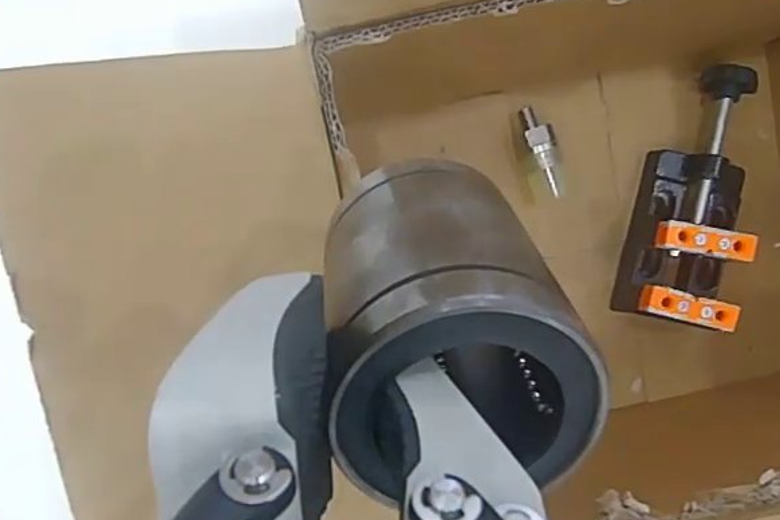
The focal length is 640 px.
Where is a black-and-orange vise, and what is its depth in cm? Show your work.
Position in the image: (684, 236)
Opposite edges: (671, 319), (734, 65)
Apparent span = √((734 - 671)² + (319 - 65)²) = 262 px
Real span ≈ 15.6 cm
Depth = focal length × real span / apparent span = 640 × 15.6 / 262 = 38.1 cm
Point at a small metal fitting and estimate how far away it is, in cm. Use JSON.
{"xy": [535, 144], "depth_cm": 39.1}
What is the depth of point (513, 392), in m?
0.14
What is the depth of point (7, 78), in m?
0.20
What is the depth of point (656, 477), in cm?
32.4
